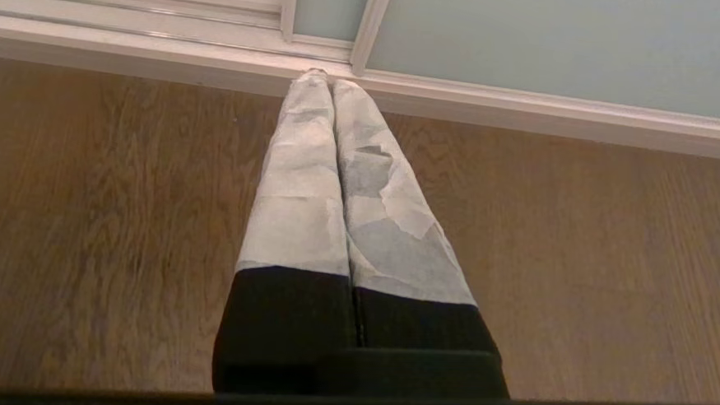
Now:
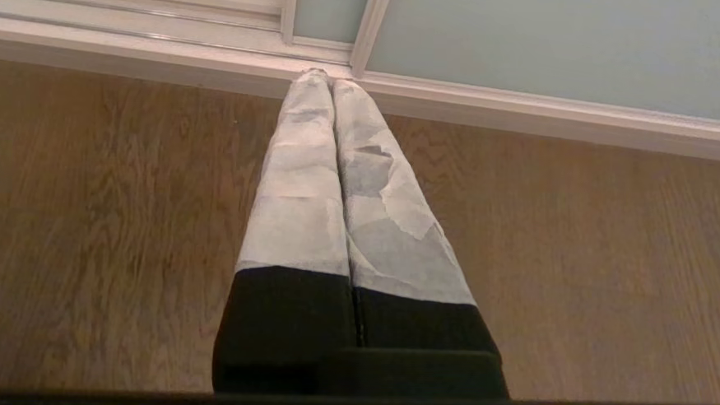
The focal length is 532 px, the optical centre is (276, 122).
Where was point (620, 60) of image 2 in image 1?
[621, 58]
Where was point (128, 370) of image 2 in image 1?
[128, 369]
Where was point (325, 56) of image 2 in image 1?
[325, 54]
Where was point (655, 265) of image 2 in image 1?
[656, 264]
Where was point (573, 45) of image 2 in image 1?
[574, 44]
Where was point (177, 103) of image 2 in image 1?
[177, 101]
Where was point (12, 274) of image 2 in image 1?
[12, 273]
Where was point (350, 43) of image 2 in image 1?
[350, 41]
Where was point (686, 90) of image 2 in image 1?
[688, 89]
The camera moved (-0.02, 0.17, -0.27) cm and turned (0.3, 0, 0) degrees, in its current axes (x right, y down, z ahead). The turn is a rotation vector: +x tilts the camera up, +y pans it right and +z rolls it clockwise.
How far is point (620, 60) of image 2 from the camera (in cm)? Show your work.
Same point in image 1: (621, 58)
Lens distortion: small
With the camera's turn undone = (621, 58) rotated by (-0.3, 0, 0) degrees = (621, 61)
Shift in x = 621 - 620 = 1 px, too small to triangulate
Depth ≈ 63.0 cm
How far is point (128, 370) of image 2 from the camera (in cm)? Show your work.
Same point in image 1: (128, 369)
Lens distortion: small
With the camera's turn undone = (128, 369) rotated by (-0.3, 0, 0) degrees = (128, 372)
Shift in y = 372 - 370 = 2 px, too small to triangulate
Depth ≈ 61.9 cm
